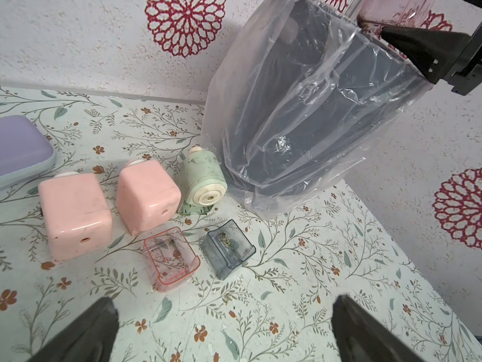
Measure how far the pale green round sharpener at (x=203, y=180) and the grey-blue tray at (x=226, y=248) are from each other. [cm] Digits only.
10
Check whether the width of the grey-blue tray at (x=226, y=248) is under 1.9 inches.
No
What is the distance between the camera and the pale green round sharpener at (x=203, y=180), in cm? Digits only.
30
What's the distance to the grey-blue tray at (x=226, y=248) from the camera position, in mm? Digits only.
329
